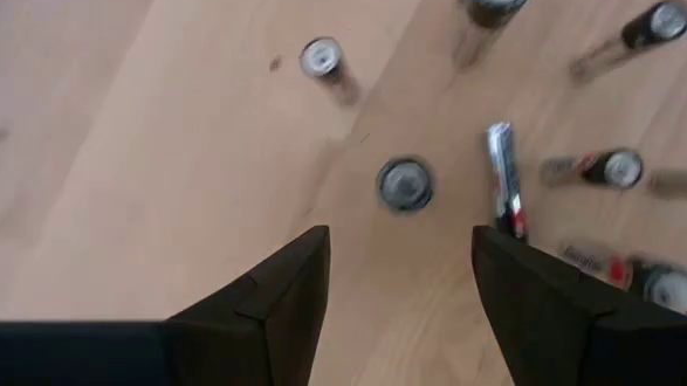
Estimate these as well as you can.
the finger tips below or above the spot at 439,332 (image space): Above
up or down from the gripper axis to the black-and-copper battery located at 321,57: Up
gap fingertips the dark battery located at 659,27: 8.4 cm
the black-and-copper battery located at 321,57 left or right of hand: Left
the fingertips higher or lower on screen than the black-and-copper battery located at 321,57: Lower
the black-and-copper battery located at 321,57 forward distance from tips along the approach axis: 0.6 cm
